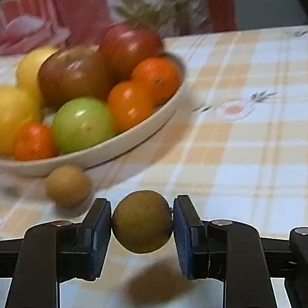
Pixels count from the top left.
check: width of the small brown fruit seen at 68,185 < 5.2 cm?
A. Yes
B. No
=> A
